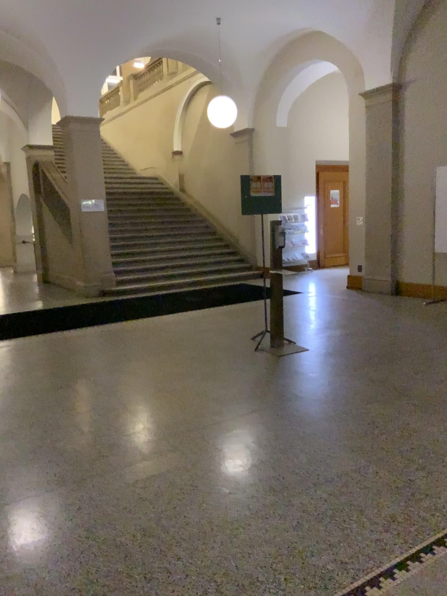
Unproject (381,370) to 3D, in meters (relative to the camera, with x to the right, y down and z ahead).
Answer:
(1.38, 0.68, 4.33)

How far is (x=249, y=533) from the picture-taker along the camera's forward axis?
86.1 inches

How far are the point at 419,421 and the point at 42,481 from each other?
91.6 inches

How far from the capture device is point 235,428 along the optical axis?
10.8ft

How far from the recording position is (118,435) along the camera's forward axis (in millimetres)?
3260

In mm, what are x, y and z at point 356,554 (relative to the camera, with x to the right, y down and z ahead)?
(545, 1070, 2031)

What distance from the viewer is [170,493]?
8.29ft

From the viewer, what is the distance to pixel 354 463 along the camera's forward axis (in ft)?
9.06

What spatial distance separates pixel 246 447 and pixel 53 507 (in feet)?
3.73

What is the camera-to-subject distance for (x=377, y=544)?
2.08 metres

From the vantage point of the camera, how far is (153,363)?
4.88 meters

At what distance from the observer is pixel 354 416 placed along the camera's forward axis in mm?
3383

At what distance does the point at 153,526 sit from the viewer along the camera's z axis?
7.44 feet

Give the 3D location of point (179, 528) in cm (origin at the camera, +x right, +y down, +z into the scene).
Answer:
(-19, 107, 224)

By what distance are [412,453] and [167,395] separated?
189 cm

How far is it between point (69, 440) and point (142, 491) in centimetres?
87
